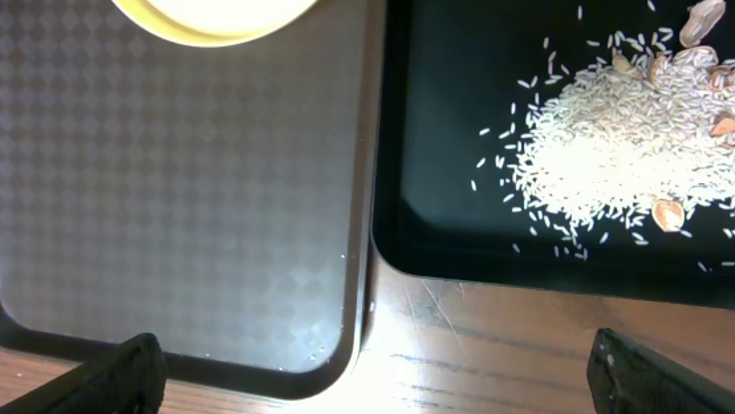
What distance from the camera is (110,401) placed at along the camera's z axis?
78 mm

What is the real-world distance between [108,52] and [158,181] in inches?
3.68

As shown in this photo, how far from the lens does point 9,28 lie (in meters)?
0.301

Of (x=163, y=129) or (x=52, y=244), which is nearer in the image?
(x=163, y=129)

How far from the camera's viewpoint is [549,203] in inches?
9.78

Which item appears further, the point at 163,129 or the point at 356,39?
the point at 163,129

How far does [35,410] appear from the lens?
2.47 inches

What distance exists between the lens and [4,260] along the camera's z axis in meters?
0.319

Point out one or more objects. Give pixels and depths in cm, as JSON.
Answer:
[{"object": "black tray", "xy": [479, 227], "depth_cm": 25.7}, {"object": "rice scraps", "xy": [624, 147], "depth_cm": 23.7}]

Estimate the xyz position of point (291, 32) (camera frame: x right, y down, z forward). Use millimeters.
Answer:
(-47, -108, 268)

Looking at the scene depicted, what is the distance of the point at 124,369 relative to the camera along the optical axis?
82 millimetres

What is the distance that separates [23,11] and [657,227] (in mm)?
432

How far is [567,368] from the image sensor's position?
0.256 m

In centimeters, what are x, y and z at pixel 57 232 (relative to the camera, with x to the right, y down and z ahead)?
(-22.4, 1.9, 30.9)

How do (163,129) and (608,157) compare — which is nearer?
(608,157)

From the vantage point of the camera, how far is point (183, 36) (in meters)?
0.270

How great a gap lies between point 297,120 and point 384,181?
0.222 feet

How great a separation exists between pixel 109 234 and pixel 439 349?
24.0 centimetres
